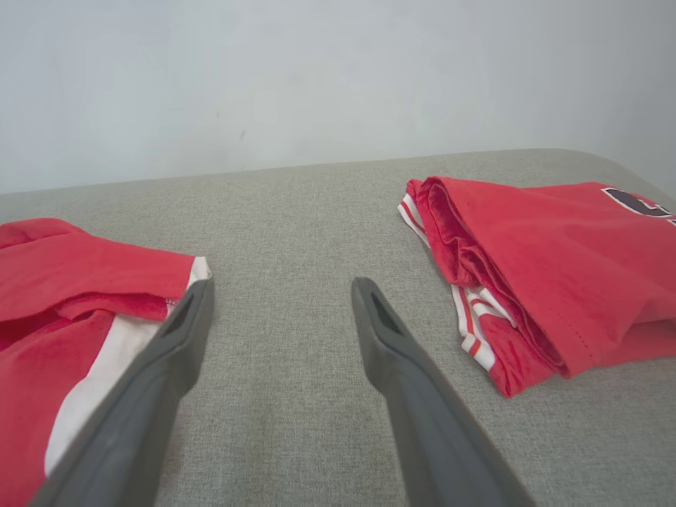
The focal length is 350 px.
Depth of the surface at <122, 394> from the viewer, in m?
0.063 m
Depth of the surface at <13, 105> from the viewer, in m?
0.502 m
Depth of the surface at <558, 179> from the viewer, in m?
0.380 m
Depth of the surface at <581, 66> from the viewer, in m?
0.540 m
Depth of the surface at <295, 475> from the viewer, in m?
0.152 m
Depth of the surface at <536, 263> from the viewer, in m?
0.209 m
